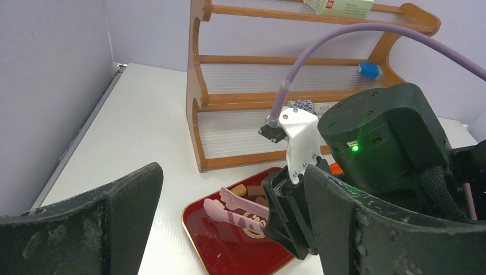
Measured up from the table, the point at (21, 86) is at 14.4 centimetres.
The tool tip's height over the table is 30.8 centimetres.
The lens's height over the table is 43.0 centimetres.
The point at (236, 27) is 15.7 centimetres above the table.
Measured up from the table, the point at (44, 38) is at 17.8 centimetres.
